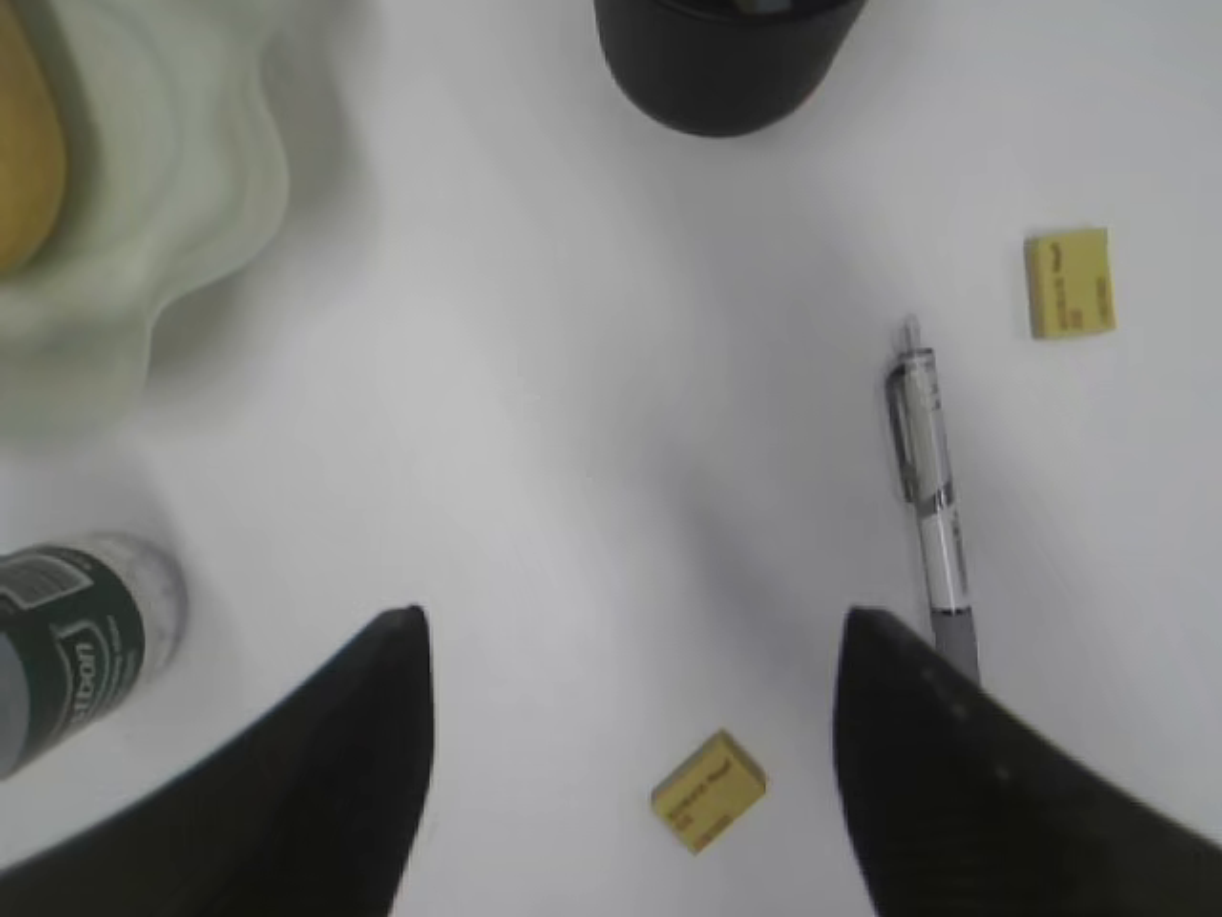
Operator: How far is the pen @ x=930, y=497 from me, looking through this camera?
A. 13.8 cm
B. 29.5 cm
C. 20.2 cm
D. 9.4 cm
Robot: B. 29.5 cm
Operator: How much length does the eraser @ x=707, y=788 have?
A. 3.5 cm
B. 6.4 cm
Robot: A. 3.5 cm
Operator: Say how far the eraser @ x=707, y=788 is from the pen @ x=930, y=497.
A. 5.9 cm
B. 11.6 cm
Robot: B. 11.6 cm
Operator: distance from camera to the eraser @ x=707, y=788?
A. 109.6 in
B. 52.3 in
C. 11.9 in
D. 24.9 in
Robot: C. 11.9 in
